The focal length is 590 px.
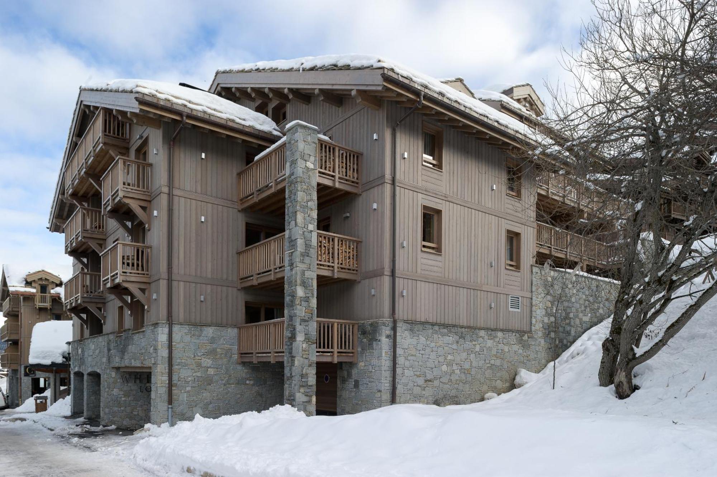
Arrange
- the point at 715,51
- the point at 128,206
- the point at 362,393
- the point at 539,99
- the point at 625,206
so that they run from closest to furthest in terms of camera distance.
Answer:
1. the point at 715,51
2. the point at 625,206
3. the point at 362,393
4. the point at 128,206
5. the point at 539,99

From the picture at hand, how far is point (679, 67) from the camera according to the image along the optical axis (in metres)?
8.57

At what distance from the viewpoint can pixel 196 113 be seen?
55.4 feet

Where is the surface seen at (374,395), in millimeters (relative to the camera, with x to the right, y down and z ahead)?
(408, 3928, 14820)

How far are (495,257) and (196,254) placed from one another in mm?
9068

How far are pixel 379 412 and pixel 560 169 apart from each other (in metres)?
6.12

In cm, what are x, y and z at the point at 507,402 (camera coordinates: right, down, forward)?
(381, 420, 1518)

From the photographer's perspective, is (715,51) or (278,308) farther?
(278,308)

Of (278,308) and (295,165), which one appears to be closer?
(295,165)

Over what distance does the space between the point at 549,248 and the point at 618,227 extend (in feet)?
32.8

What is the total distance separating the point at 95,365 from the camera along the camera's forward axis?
22.9m

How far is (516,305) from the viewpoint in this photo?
18.8m

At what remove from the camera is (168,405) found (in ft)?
52.4

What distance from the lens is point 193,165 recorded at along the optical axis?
17766 mm

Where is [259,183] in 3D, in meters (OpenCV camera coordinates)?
(-2.89, -1.62, 17.34)

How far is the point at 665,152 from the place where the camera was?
31.3 feet

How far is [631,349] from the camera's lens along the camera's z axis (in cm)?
1170

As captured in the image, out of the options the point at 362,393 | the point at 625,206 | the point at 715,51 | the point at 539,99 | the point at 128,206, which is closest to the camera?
the point at 715,51

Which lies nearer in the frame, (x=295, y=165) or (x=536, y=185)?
(x=536, y=185)

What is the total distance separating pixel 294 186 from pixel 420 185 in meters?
3.55

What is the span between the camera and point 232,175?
61.2 feet

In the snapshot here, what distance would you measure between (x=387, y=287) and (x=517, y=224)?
6.18 m

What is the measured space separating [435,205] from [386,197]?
73.8 inches
